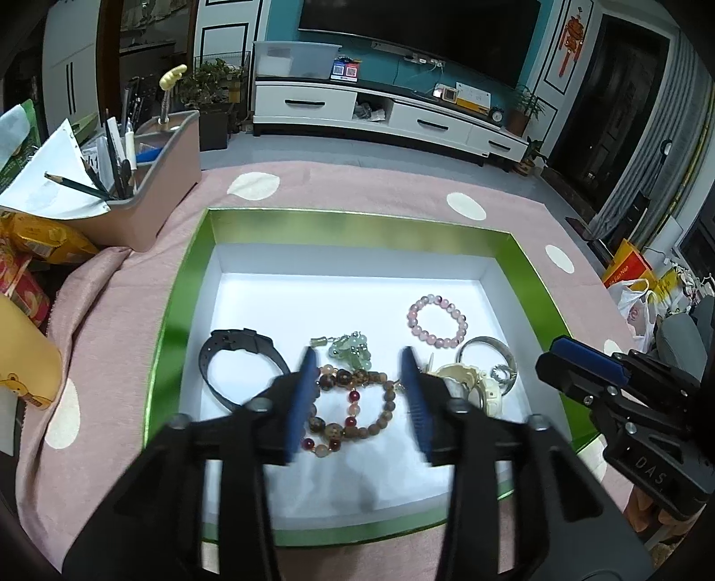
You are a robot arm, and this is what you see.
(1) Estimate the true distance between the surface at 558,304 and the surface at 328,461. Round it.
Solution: 34 centimetres
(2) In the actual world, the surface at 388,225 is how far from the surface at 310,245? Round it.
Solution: 6 centimetres
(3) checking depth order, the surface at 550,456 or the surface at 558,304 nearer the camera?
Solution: The surface at 550,456
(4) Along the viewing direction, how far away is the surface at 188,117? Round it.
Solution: 24 centimetres
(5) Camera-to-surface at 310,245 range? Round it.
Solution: 22 centimetres
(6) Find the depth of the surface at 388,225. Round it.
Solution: 21 centimetres
